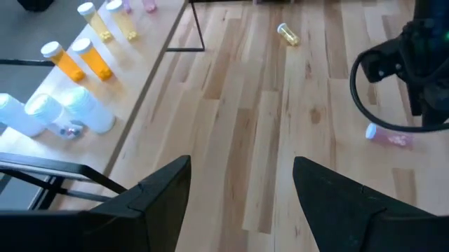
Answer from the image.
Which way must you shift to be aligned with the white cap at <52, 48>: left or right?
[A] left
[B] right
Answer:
[A]
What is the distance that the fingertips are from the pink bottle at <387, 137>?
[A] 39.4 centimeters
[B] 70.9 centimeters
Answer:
[A]
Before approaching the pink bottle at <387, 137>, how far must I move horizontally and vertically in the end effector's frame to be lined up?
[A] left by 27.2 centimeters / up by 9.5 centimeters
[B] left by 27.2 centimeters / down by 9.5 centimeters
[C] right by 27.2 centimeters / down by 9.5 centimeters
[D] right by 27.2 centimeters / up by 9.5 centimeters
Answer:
[C]
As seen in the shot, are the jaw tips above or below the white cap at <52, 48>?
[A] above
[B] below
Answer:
[B]
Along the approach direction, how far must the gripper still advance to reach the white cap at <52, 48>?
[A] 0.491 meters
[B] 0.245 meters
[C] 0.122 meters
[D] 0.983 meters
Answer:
[B]
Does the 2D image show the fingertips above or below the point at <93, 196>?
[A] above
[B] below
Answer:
[A]
